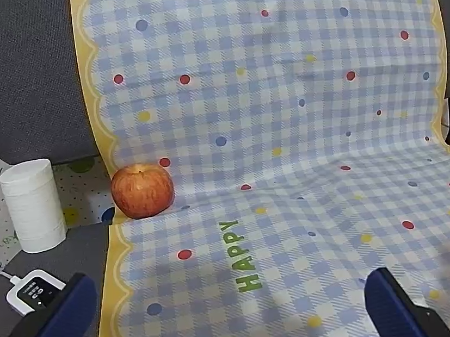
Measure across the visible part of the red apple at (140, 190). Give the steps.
Physical span ≈ 8.0 cm
Endpoints: (112, 196), (172, 184)
Span in pixels = √((172 − 112)² + (196 − 184)²) = 61 px
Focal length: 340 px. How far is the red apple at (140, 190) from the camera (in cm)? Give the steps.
Depth = focal length × physical span ÷ span in pixels = 340 × 8.0 ÷ 61 = 44.6 cm
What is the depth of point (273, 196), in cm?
43.8
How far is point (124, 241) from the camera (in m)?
0.397
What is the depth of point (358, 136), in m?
0.522
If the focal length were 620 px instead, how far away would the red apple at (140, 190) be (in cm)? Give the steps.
Depth = focal length × physical span ÷ span in pixels = 620 × 8.0 ÷ 61 = 81.3 cm
